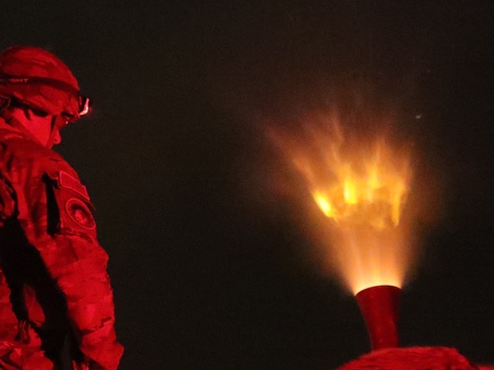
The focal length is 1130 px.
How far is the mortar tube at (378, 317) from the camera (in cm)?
625.0
